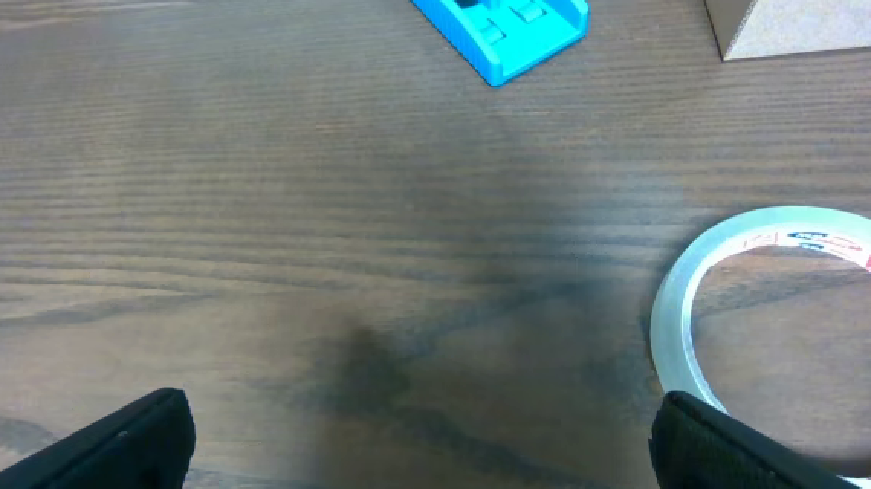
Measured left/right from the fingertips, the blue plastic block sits 43 mm to the right.
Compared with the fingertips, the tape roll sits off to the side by 137 mm to the right.
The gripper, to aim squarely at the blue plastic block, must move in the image up.
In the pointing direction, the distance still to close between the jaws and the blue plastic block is 180 mm.
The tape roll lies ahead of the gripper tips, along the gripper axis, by 77 mm.
